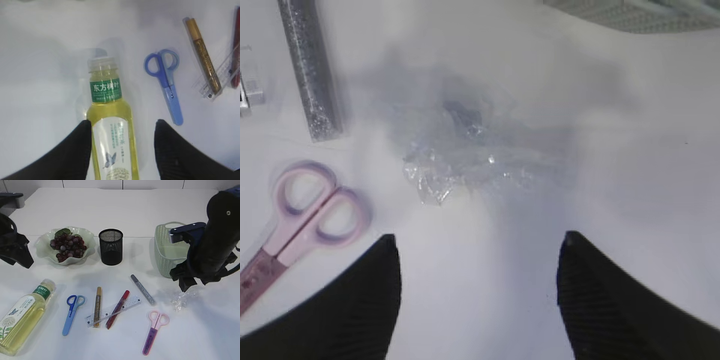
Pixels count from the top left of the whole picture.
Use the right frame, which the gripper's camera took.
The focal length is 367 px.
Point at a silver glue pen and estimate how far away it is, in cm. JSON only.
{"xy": [309, 71], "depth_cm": 19.1}
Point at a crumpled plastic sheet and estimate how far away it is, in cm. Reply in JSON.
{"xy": [469, 161], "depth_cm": 21.5}
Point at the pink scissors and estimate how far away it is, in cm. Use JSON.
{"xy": [304, 222], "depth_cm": 20.7}
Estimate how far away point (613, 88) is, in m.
0.22
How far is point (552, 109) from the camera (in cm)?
21.6
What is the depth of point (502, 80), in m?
0.21
